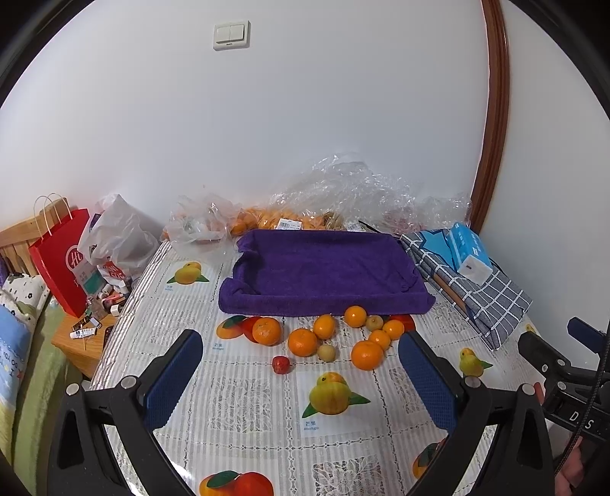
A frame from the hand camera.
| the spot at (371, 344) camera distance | 29.2 cm |
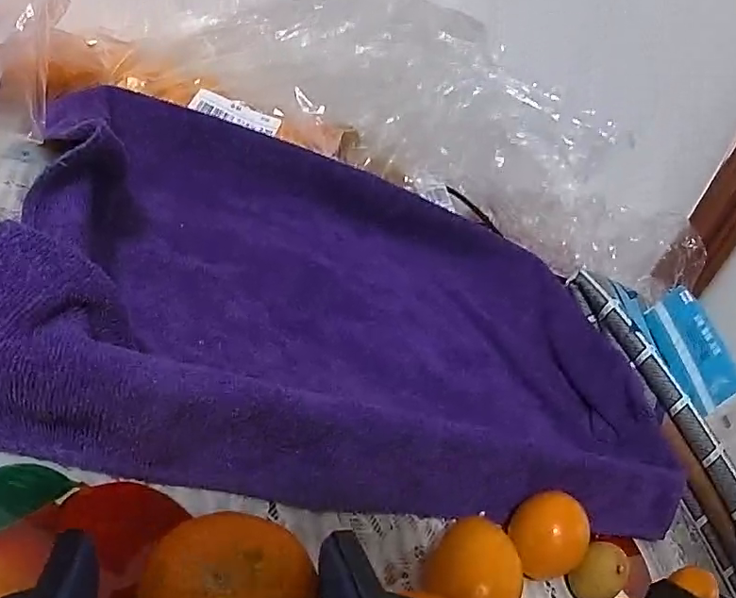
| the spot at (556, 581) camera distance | 21.2 cm |
